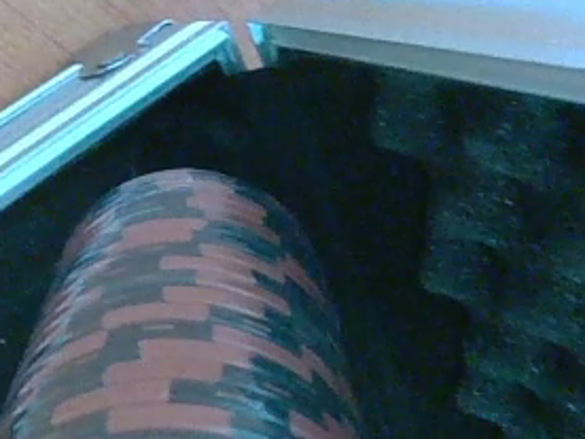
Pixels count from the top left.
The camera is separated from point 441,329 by 0.165 meters.
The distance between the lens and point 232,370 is 0.073 meters.
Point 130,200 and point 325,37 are 0.044 meters apart.
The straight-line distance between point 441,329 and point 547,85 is 0.069 meters.
